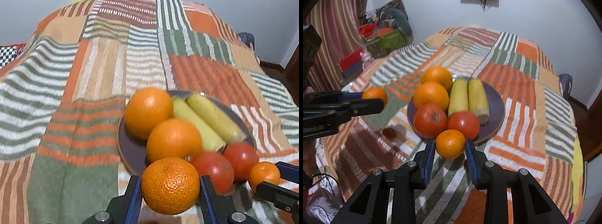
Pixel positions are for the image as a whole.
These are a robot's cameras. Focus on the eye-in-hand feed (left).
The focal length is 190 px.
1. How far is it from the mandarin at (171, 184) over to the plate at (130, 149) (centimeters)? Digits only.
13.1
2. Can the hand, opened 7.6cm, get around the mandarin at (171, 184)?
Yes.
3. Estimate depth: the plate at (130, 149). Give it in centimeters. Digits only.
22.9
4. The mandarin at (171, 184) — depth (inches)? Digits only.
4.3
